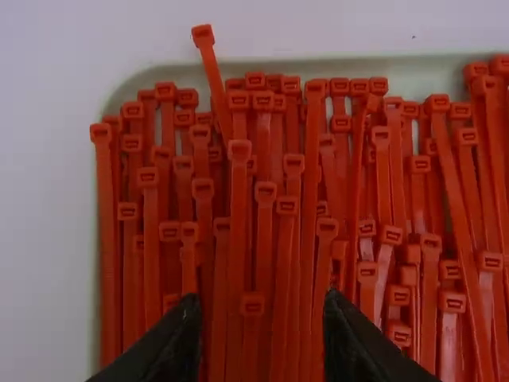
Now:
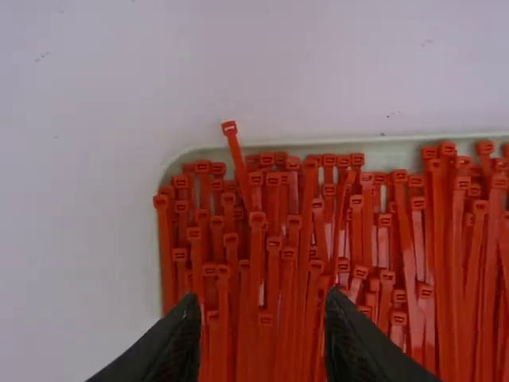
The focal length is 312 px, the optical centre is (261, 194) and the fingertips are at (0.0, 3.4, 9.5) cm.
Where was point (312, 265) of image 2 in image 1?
[321, 226]
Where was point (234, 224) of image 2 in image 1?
[208, 168]
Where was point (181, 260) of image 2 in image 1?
[130, 219]
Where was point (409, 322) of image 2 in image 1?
[470, 308]
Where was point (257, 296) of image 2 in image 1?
[240, 270]
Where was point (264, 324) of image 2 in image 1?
[252, 313]
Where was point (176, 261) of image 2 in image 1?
[122, 220]
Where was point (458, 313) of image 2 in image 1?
out of view
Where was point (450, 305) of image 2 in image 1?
out of view
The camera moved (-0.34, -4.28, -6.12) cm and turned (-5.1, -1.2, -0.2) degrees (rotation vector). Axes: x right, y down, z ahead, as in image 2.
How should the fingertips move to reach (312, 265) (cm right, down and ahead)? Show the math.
Match in image 1: (321, 226)
Lens distortion: small
With the camera's turn undone = (321, 226) rotated by (5.1, 1.2, 0.2) degrees = (327, 198)
Disparity in y = 198 - 265 = -67 px
Pixels from centre = 198 - 194 = 4 px
Depth = (focal length * move down - pixels from centre * move ahead) / disparity = (312 * (-4.28) - 4 * (-6.12)) / (-67) = (-1335.36 - (-24.48)) / (-67) = -1310.88 / (-67) = 19.6 cm
Right of the camera = (x - centre x) * depth / focal length = (312 - 261) * 19.6 / 312 = 3.2 cm
Down from the camera = (y - centre y) * depth / focal length = (265 - 194) * 19.6 / 312 = 4.5 cm
From the fingertips = (right, down, depth) - fingertips = (3.2, 4.5, 19.6) - (0.0, 3.4, 9.5) = (3.2, 1.1, 10.1) cm
If I closed now, would that point be between the fingertips? no
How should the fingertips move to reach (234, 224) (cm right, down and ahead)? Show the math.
Match in image 1: (208, 168)
Lens distortion: small
With the camera's turn undone = (208, 168) rotated by (5.1, 1.2, 0.2) degrees = (214, 140)
Disparity in y = 140 - 224 = -84 px
Pixels from centre = 140 - 194 = -54 px
Depth = (focal length * move down - pixels from centre * move ahead) / disparity = (312 * (-4.28) - (-54) * (-6.12)) / (-84) = (-1335.36 - 330.48) / (-84) = -1665.84 / (-84) = 19.8 cm
Right of the camera = (x - centre x) * depth / focal length = (234 - 261) * 19.8 / 312 = -1.7 cm
Down from the camera = (y - centre y) * depth / focal length = (224 - 194) * 19.8 / 312 = 1.9 cm
From the fingertips = (right, down, depth) - fingertips = (-1.7, 1.9, 19.8) - (0.0, 3.4, 9.5) = (-1.7, -1.5, 10.3) cm
If I closed now, would that point be between the fingertips? no
